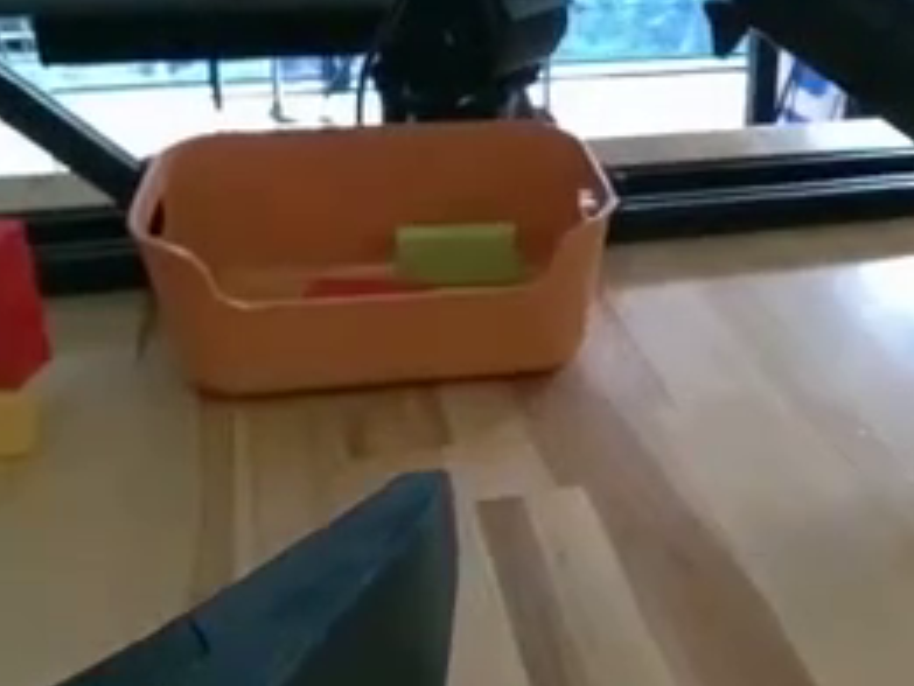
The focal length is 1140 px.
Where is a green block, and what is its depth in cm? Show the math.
Location: (457, 253)
Opposite edges: (397, 255), (520, 255)
Span in pixels = 520 - 397 = 123 px
Real span ≈ 6.3 cm
Depth = focal length × real span / span in pixels = 1140 × 6.3 / 123 = 58.4 cm
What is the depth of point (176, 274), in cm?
46.6
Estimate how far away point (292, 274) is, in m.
0.588
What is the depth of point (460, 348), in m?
0.502
